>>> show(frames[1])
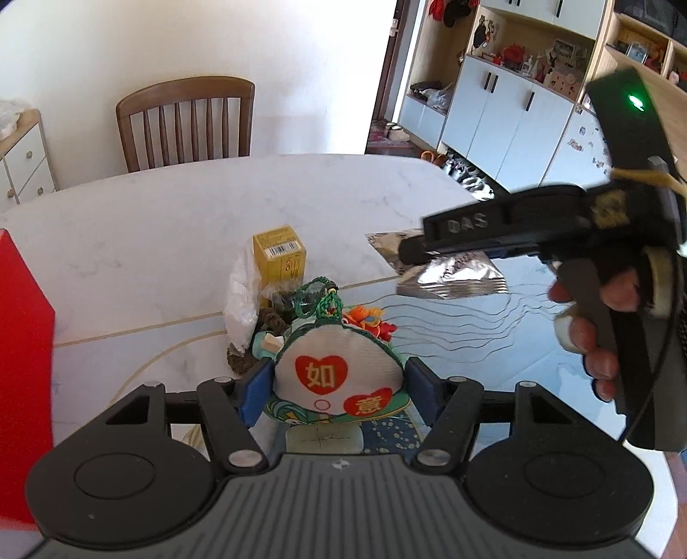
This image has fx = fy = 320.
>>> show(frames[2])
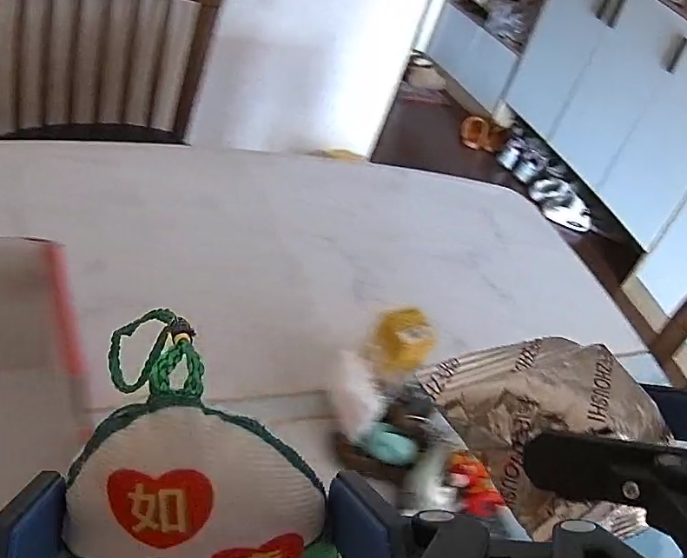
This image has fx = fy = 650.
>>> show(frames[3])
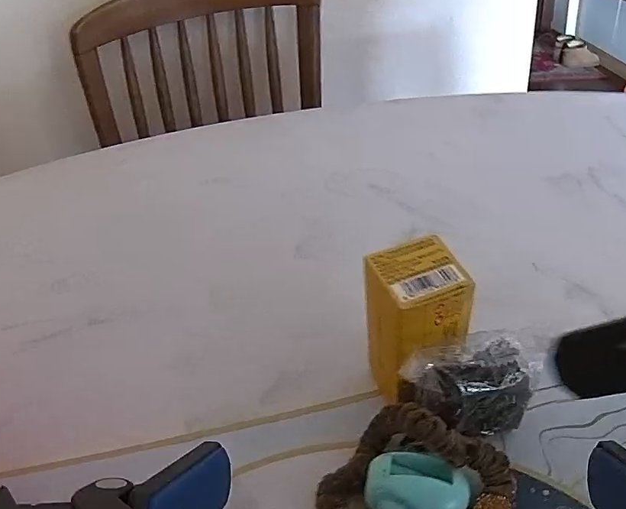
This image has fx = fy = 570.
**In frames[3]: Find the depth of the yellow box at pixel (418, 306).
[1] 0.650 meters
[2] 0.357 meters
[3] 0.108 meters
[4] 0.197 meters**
[4] 0.197 meters

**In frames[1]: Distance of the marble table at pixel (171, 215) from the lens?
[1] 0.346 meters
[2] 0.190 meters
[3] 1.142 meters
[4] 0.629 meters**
[1] 0.346 meters

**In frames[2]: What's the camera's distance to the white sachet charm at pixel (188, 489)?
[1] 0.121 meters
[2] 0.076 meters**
[1] 0.121 meters

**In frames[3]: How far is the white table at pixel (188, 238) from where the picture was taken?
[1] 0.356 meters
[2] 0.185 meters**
[1] 0.356 meters

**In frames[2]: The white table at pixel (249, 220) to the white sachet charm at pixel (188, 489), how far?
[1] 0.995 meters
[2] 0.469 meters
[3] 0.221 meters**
[2] 0.469 meters

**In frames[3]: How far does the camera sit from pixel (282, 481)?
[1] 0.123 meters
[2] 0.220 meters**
[2] 0.220 meters

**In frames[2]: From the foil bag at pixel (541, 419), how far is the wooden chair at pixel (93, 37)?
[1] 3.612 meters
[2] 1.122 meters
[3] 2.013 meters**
[2] 1.122 meters

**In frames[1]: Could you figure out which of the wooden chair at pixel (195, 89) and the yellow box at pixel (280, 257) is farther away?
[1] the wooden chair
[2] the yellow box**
[1] the wooden chair

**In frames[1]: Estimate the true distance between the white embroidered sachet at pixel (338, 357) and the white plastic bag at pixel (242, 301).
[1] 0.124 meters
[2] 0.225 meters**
[1] 0.124 meters

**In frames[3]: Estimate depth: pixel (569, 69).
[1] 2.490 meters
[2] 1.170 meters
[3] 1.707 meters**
[1] 2.490 meters

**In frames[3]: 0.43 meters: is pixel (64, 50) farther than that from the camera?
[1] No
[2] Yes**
[2] Yes

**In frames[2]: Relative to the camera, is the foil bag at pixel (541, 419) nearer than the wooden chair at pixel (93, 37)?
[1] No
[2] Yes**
[2] Yes

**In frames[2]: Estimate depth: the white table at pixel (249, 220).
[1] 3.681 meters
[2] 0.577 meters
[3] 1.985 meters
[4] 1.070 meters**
[2] 0.577 meters

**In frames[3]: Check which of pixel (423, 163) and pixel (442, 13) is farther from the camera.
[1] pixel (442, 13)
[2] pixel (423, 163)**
[1] pixel (442, 13)

